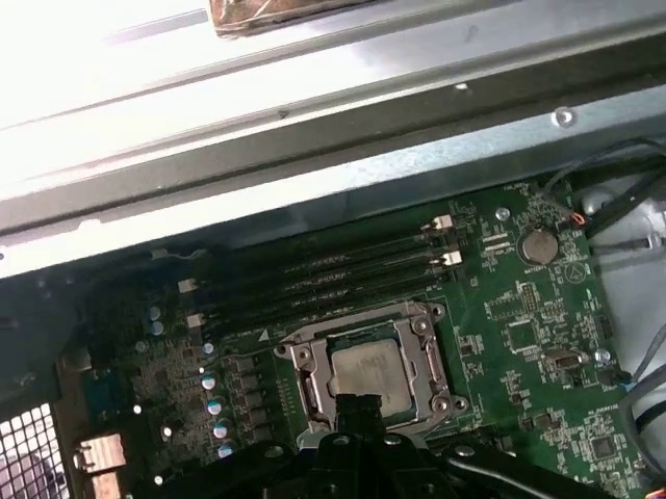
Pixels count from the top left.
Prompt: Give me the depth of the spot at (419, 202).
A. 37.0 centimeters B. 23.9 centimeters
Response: B

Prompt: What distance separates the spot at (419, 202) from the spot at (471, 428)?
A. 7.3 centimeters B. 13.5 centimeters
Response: B

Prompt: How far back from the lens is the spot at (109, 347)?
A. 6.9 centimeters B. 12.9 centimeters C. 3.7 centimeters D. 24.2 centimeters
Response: D

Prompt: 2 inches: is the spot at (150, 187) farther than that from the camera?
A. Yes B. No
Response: A

